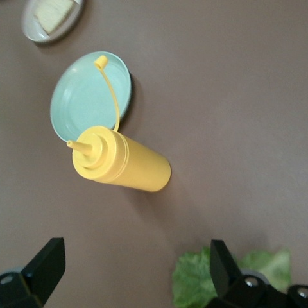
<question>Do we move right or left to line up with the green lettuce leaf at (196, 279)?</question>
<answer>Right</answer>
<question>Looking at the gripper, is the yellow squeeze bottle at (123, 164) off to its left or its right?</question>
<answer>Left</answer>
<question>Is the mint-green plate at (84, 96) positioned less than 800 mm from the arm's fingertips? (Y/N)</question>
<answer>Y</answer>
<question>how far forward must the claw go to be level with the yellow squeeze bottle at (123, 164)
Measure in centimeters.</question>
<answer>11.8 cm</answer>
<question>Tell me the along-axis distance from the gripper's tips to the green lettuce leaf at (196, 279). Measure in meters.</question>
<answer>0.161 m</answer>
